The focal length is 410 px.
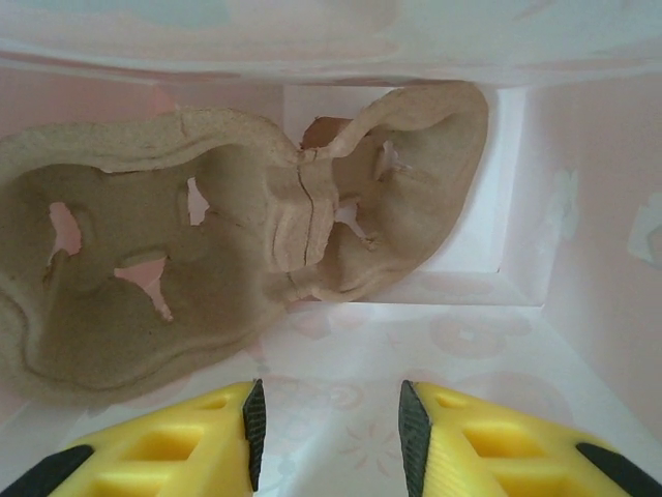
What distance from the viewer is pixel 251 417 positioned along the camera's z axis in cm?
8.1

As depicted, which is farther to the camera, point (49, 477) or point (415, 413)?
point (415, 413)

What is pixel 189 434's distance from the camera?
0.070 metres

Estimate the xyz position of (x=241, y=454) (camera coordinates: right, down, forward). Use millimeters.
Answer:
(-15, 37, 73)

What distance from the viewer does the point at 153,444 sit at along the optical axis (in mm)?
69

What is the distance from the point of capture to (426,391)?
82mm

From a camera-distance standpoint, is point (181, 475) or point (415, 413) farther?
point (415, 413)

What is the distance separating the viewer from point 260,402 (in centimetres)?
8.9

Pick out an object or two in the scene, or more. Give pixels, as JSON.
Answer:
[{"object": "pulp carrier", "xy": [155, 280]}]

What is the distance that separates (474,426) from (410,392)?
0.016 m

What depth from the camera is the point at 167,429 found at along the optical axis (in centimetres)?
7.0

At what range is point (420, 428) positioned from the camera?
0.075 metres

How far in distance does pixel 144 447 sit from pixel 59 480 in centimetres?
1.4

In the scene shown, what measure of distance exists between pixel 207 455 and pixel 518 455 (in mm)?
51

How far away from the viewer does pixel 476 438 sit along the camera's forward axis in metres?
0.069

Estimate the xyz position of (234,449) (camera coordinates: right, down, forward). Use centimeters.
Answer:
(-1.5, 3.4, 6.8)
